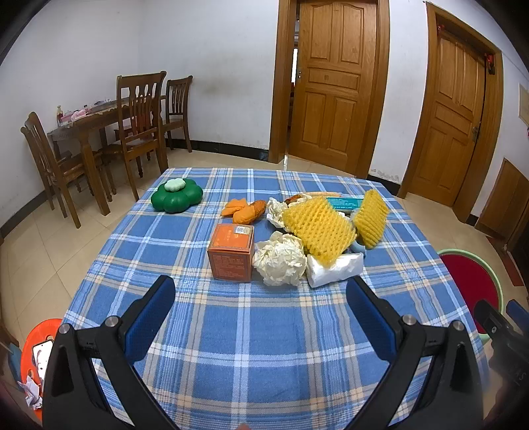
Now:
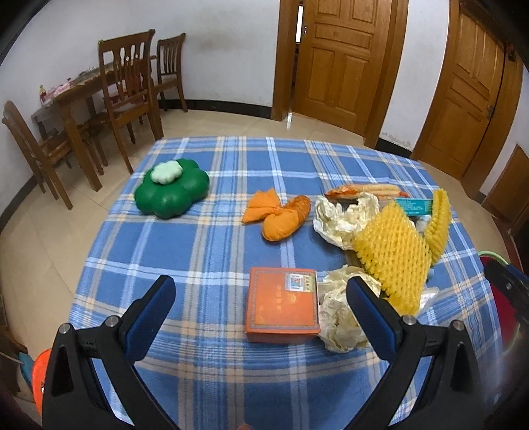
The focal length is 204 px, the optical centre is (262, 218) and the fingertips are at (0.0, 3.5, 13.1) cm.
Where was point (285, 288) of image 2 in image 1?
[233, 231]
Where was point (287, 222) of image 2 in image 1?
[247, 212]
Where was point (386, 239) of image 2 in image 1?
[308, 216]
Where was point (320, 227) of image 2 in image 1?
[271, 217]
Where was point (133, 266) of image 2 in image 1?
[146, 238]
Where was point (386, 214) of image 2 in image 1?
[311, 202]
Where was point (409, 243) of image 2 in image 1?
[329, 220]
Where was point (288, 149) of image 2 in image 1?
[263, 176]
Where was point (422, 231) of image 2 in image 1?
[352, 218]
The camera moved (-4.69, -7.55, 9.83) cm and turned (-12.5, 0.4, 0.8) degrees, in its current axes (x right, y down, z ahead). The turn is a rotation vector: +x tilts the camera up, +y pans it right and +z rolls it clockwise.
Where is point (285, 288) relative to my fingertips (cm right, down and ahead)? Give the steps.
Match in image 1: (233, 231)
Lens distortion: small
Without the rotation = (233, 231) rotated by (12.5, -0.4, -0.8) degrees = (231, 187)
Disparity in y = 187 - 288 = -101 px
Pixels from centre = 187 - 218 = -31 px
Depth = (focal length * move down - pixels from centre * move ahead) / disparity = (204 * (-7.55) - (-31) * 9.83) / (-101) = (-1540.2 - (-304.73)) / (-101) = -1235.47 / (-101) = 12.2 cm
Right of the camera ≈ 1.5 cm
Down from the camera ≈ 4.4 cm
Offset = (right, down, depth) - fingertips = (1.5, 4.4, 12.2) - (0.0, 3.5, 13.1) = (1.5, 0.9, -0.9) cm
If I closed now, would that point be between the fingertips? yes
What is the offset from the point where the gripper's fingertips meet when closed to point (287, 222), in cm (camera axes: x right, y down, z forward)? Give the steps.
Match in image 1: (247, 212)
Lens distortion: small
Without the rotation = (247, 212) rotated by (12.5, -0.4, -0.8) degrees = (245, 167)
Disparity in y = 167 - 222 = -55 px
Pixels from centre = 167 - 218 = -51 px
Depth = (focal length * move down - pixels from centre * move ahead) / disparity = (204 * (-7.55) - (-51) * 9.83) / (-55) = (-1540.2 - (-501.33)) / (-55) = -1038.87 / (-55) = 18.9 cm
Right of the camera = (x - centre x) * depth / focal length = (287 - 262) * 18.9 / 204 = 2.3 cm
Down from the camera = (y - centre y) * depth / focal length = (222 - 218) * 18.9 / 204 = 0.4 cm
Offset = (right, down, depth) - fingertips = (2.3, 0.4, 18.9) - (0.0, 3.5, 13.1) = (2.3, -3.1, 5.8) cm
If I closed now, would that point be between the fingertips? no
